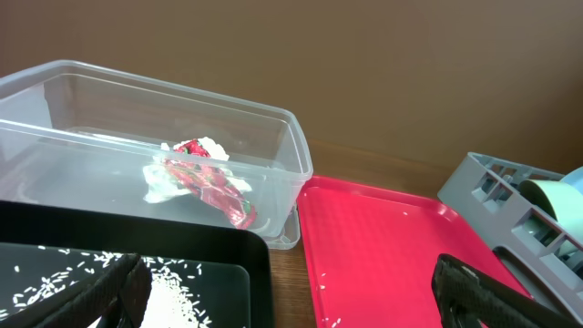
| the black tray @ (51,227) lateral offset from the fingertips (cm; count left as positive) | +21 |
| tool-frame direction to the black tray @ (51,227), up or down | down |
